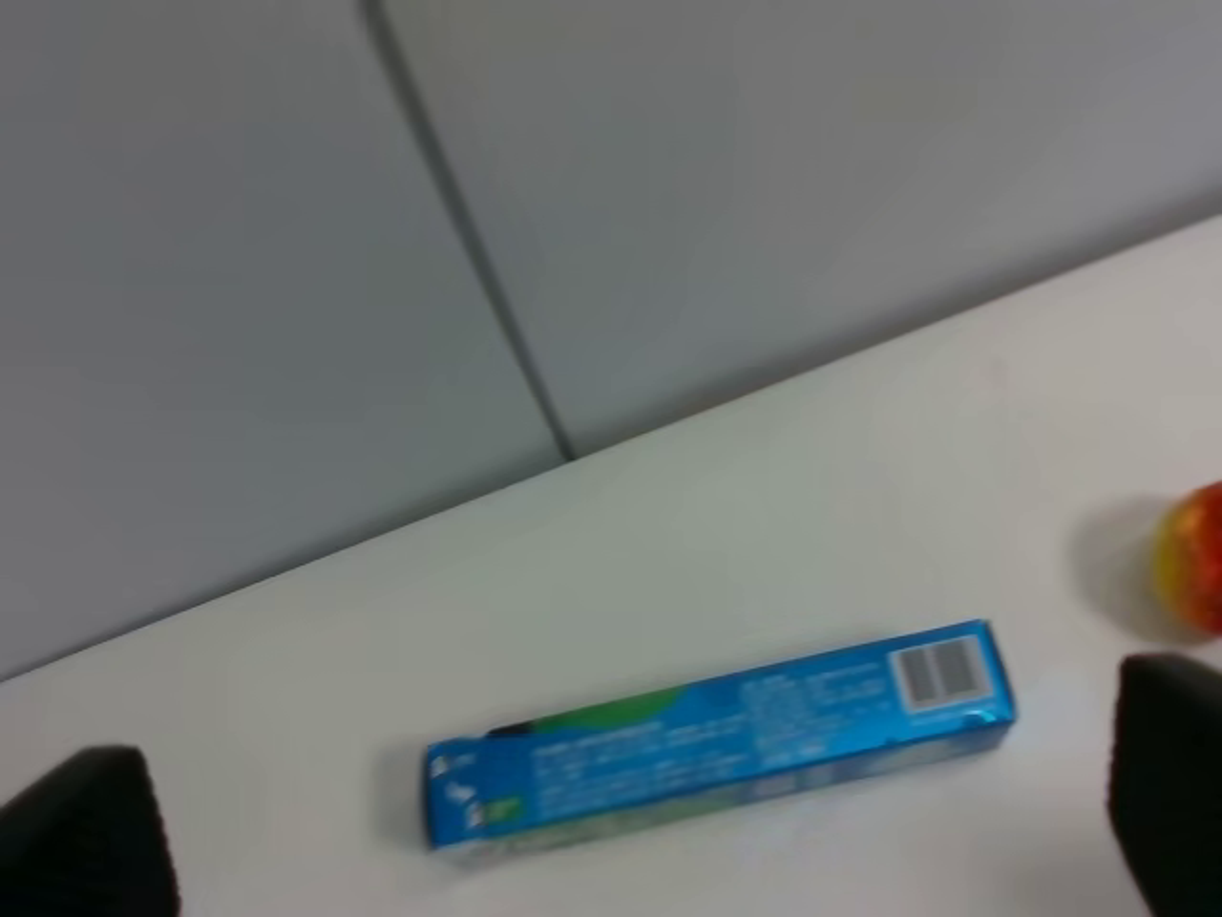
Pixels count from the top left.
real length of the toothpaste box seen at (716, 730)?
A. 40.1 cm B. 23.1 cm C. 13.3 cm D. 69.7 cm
B.
